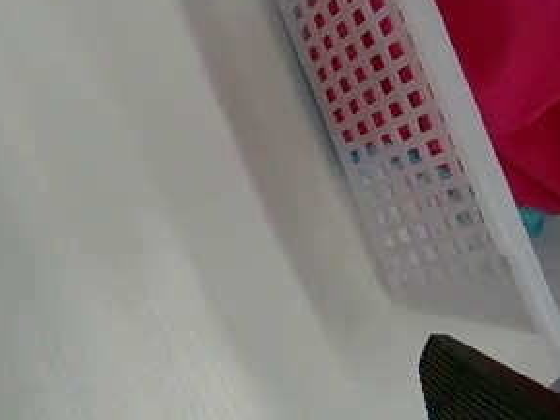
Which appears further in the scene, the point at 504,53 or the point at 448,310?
the point at 448,310

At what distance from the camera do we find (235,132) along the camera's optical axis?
34.8 centimetres

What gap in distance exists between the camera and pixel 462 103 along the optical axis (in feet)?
0.914

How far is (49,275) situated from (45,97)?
7.2cm

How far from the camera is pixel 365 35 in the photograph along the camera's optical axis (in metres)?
0.326

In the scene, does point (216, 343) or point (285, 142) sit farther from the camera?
point (285, 142)

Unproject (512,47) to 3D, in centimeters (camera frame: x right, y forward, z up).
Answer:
(8.7, 30.0, 6.1)

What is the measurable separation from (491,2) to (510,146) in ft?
0.282

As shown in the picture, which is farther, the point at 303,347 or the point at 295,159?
the point at 295,159

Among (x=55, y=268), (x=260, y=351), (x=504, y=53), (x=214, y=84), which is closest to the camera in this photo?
(x=55, y=268)

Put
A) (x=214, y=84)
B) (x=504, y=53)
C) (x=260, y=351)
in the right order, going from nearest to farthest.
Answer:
(x=504, y=53)
(x=260, y=351)
(x=214, y=84)

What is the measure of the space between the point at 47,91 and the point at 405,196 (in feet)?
0.516

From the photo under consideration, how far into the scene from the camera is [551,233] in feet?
1.523

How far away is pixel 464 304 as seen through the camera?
1.073ft

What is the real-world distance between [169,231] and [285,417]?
95mm

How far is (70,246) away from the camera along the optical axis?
0.284 meters

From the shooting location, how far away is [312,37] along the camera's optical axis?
1.177 feet

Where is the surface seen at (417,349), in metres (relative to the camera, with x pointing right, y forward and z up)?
(0.068, 0.384, -0.070)

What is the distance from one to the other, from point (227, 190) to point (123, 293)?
72 millimetres

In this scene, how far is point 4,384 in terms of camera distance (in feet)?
0.837

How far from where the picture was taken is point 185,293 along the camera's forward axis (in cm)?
31.0

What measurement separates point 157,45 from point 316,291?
133 millimetres

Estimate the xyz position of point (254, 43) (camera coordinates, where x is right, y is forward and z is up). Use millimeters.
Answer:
(-13, 369, 80)
